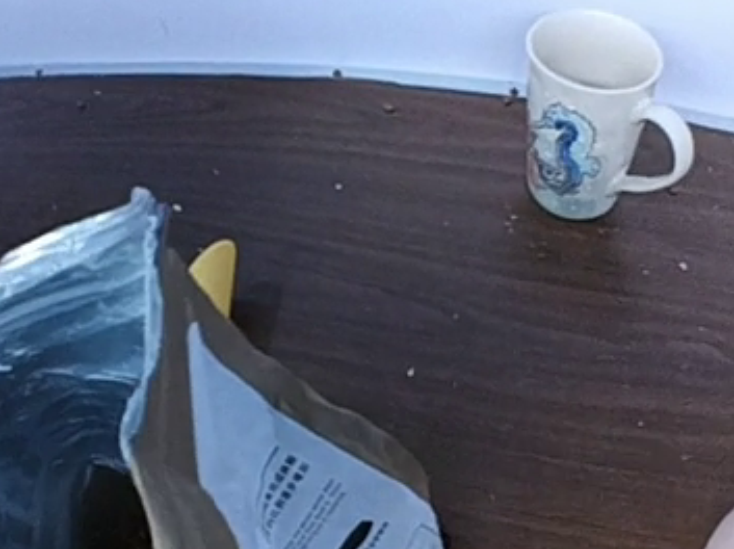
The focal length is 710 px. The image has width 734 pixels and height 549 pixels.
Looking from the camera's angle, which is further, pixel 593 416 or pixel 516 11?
pixel 516 11

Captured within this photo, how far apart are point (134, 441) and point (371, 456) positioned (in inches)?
5.14

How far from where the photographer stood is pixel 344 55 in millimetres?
670

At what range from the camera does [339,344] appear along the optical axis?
0.495 metres

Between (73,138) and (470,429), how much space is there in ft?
1.595

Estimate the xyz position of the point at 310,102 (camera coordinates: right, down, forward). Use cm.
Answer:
(-5.0, -16.0, 64.6)

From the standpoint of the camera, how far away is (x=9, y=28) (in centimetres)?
72.0

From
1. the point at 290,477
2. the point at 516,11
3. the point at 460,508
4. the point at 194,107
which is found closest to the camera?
the point at 290,477

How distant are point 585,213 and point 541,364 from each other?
13.1 cm

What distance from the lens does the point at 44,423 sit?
0.709 ft

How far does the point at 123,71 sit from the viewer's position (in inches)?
28.29

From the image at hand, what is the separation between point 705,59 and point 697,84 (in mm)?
29

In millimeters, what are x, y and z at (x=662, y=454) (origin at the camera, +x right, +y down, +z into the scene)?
(194, 112, 423)

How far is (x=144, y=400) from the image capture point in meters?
0.129

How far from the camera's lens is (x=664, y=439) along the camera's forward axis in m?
0.429

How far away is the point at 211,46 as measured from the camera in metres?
0.697

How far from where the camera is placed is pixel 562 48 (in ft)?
1.570

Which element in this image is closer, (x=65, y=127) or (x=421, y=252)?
(x=421, y=252)

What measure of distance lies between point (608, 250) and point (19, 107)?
62.5cm

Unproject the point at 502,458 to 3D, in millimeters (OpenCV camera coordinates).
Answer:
(87, 115, 435)

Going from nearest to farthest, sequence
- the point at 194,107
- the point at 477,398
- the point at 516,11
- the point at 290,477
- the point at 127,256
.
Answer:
the point at 127,256 → the point at 290,477 → the point at 477,398 → the point at 516,11 → the point at 194,107

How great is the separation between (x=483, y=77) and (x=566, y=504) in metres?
0.399
